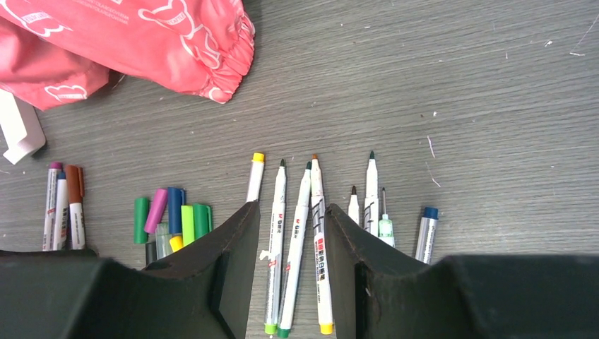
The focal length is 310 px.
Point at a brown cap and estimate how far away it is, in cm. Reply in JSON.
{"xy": [73, 171], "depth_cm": 31.0}
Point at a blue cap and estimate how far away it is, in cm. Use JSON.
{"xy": [431, 212], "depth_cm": 20.9}
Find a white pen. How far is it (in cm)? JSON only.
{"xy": [296, 245], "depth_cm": 23.5}
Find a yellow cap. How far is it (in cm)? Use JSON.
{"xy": [258, 157], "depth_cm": 25.1}
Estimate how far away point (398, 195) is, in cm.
22.3
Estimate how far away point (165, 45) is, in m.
0.20
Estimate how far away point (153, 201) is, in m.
0.28
